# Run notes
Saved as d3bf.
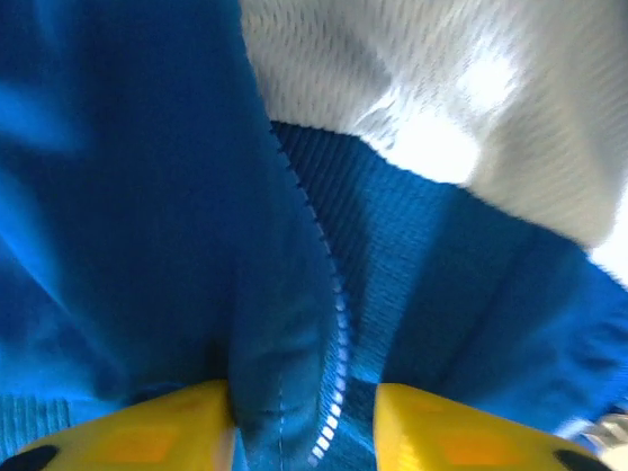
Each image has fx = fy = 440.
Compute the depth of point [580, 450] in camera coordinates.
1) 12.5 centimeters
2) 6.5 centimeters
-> 2) 6.5 centimeters
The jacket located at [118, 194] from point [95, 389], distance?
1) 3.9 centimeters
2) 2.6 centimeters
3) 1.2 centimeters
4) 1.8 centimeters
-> 1) 3.9 centimeters
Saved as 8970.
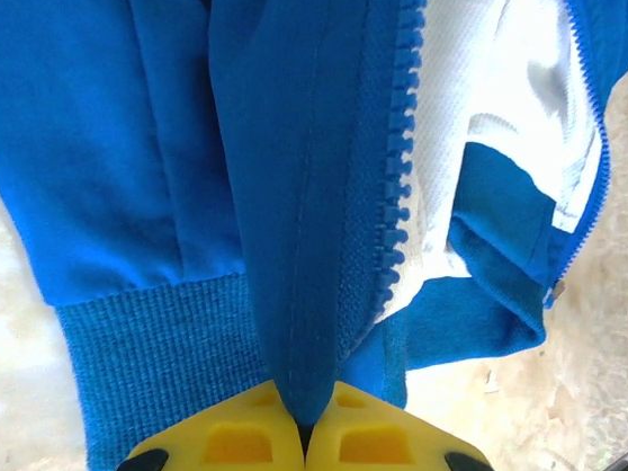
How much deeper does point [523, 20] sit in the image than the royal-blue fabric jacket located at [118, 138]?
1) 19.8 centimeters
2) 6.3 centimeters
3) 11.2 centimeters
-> 3) 11.2 centimeters
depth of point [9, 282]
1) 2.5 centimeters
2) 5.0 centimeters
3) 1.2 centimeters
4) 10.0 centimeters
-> 4) 10.0 centimeters
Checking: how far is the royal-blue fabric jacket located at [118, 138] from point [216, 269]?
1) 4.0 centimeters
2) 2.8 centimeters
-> 1) 4.0 centimeters
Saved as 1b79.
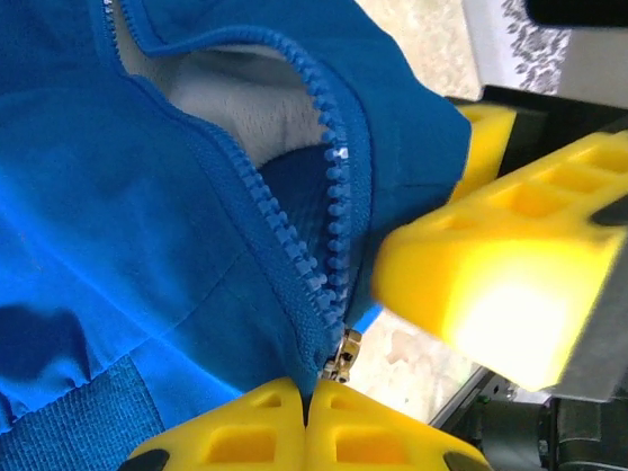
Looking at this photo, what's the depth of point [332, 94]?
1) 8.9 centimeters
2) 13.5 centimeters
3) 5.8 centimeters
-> 1) 8.9 centimeters
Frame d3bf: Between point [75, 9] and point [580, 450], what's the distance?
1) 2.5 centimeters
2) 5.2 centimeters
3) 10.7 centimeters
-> 3) 10.7 centimeters
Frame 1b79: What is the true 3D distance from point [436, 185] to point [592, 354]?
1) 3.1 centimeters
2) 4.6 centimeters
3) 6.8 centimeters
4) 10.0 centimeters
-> 2) 4.6 centimeters
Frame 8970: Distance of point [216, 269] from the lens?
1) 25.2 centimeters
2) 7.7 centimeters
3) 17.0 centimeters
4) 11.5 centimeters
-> 4) 11.5 centimeters
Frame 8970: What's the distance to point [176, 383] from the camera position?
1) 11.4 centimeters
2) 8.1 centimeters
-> 1) 11.4 centimeters
